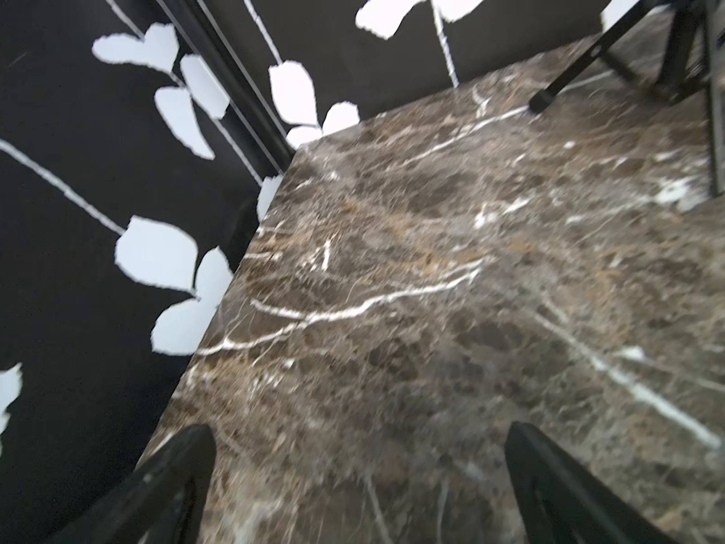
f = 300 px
Depth-wise, which is further back, the surface at 686,495 or the surface at 498,358? Use a full sentence. -> Of the two, the surface at 686,495 and the surface at 498,358, the farther is the surface at 498,358.
Depth comparison between the surface at 529,170 and the surface at 124,398: which is farther? Use a full sentence. -> Between the surface at 529,170 and the surface at 124,398, the greater distance from the camera belongs to the surface at 124,398.
Check: the surface at 487,87 nearer than 70 centimetres to camera? -> yes
What's the depth to the surface at 411,468, in centimetres? Use a full sentence. -> The camera sees the surface at 411,468 at a depth of 17.3 centimetres.
Distance, the surface at 529,170 to the surface at 124,398, in centimetres? Use a full sentence. -> The direct distance between the surface at 529,170 and the surface at 124,398 works out to 43.7 centimetres.
Tell me how far into the scene the surface at 669,269 sits, measured from the camera. Report lengths in centimetres. Use a full sentence. -> The surface at 669,269 sits 17.4 centimetres from the camera.
Distance of the surface at 686,495 relative to the surface at 669,269, in centimetres? Use a full sentence. -> The surface at 669,269 and the surface at 686,495 sit about 10.7 centimetres from each other.
